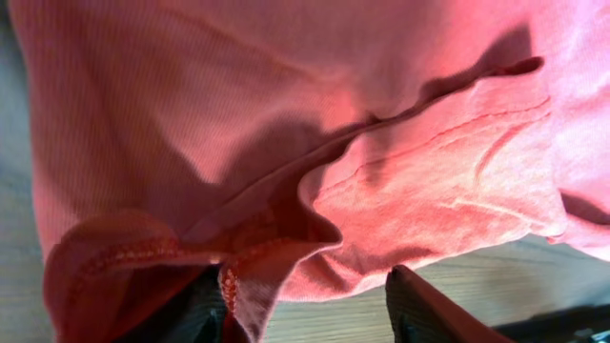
Q: In the eye-in-hand camera, how far vertically is the orange-red garment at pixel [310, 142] from the gripper's approach line (centimetres)? Use signs: + is down.
A: -4
Q: distance camera the orange-red garment
Report lengths in centimetres.
A: 9
